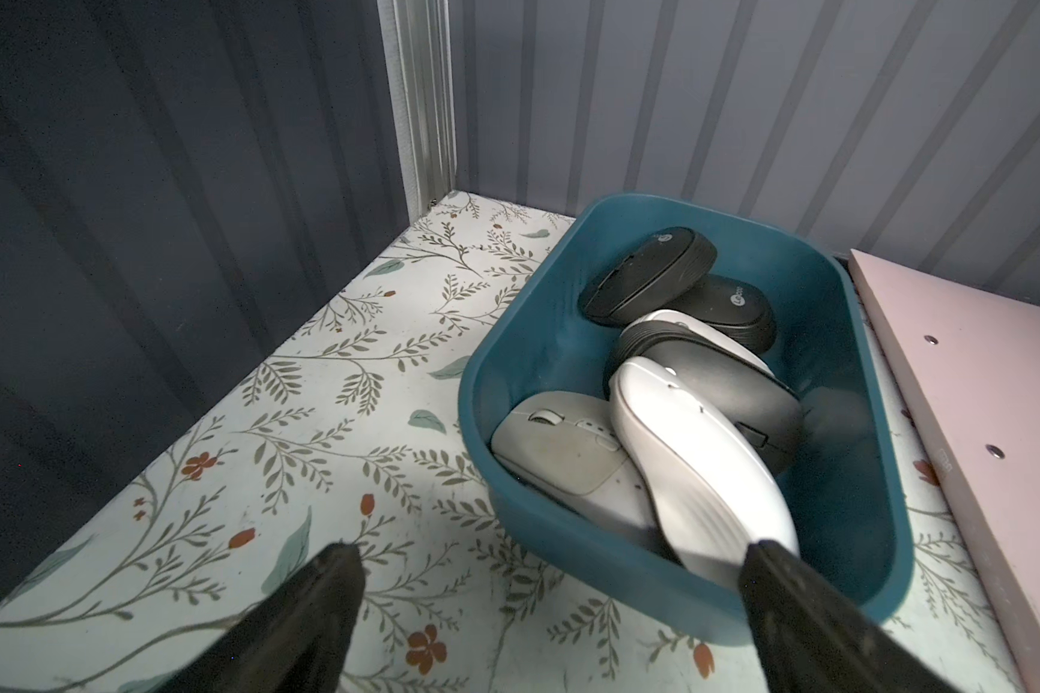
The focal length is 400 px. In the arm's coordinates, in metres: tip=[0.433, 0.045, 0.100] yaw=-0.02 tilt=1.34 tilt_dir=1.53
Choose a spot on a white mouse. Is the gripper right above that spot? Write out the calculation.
White mouse: at (701, 459)
Spot straight below the gripper: (529, 667)
Gap right in the image ~ 0.057 m
Gap up in the image ~ 0.041 m
Image right, in the arm's axes = (cos(yaw), sin(yaw)) = (cos(-0.02), sin(-0.02)) = (1.000, -0.020)
Image up, in the arm's axes = (-sin(yaw), cos(yaw)) = (0.020, 1.000)
Move = gap right * image right + gap up * image up = 0.057 * (1.000, -0.020) + 0.041 * (0.020, 1.000) = (0.058, 0.040) m
Goal = tip + move = (0.433, 0.045) + (0.058, 0.040) = (0.491, 0.085) m
Distance to move = sqrt(0.058**2 + 0.040**2) = 0.070 m
Lined up (within 0.02 m)? 0.070 >= 0.02, so no
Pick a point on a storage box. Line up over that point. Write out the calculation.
Storage box: at (845, 359)
Spot straight below the gripper: (529, 667)
Gap right in the image ~ 0.155 m
Gap up in the image ~ 0.107 m
Image right, in the arm's axes = (cos(yaw), sin(yaw)) = (cos(-0.02), sin(-0.02)) = (1.000, -0.020)
Image up, in the arm's axes = (-sin(yaw), cos(yaw)) = (0.020, 1.000)
Move = gap right * image right + gap up * image up = 0.155 * (1.000, -0.020) + 0.107 * (0.020, 1.000) = (0.157, 0.104) m
Goal = tip + move = (0.433, 0.045) + (0.157, 0.104) = (0.590, 0.149) m
Distance to move = sqrt(0.157**2 + 0.104**2) = 0.188 m
Lined up to begin with (within 0.02 m)? 0.188 >= 0.02, so no
